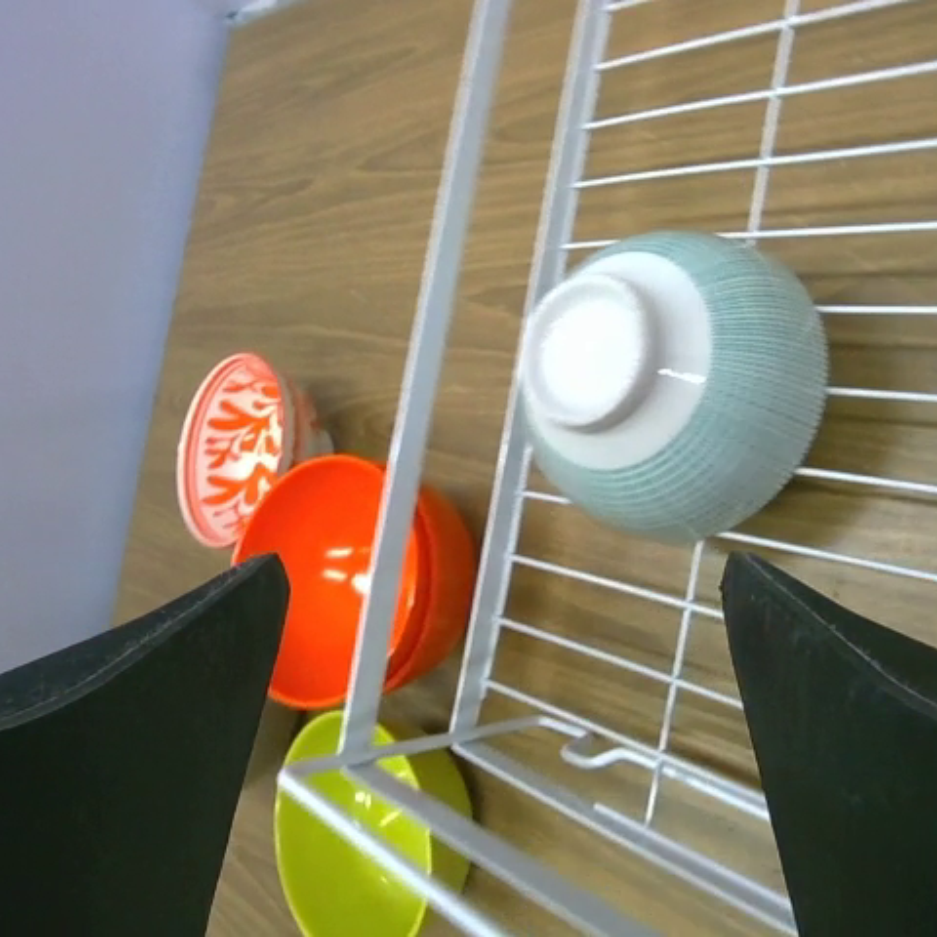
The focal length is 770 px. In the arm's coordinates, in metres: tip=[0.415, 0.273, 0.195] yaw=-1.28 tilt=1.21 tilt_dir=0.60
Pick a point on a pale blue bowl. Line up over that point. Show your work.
Pale blue bowl: at (674, 381)
Where the gripper would land: (819, 607)
Gap right in the image: about -0.003 m
Gap up in the image: about 0.063 m
Image right, in the arm's axes = (cos(yaw), sin(yaw)) = (cos(-1.28), sin(-1.28)) = (0.287, -0.958)
Image up, in the arm's axes = (-sin(yaw), cos(yaw)) = (0.958, 0.287)
Move = gap right * image right + gap up * image up = -0.003 * (0.287, -0.958) + 0.063 * (0.958, 0.287) = (0.059, 0.021) m
New position = tip + move = (0.415, 0.273) + (0.059, 0.021) = (0.474, 0.294) m
Distance to move = sqrt(0.059^2 + 0.021^2) = 0.063 m
Lined up to begin with (within 0.02 m)? 0.063 >= 0.02, so no
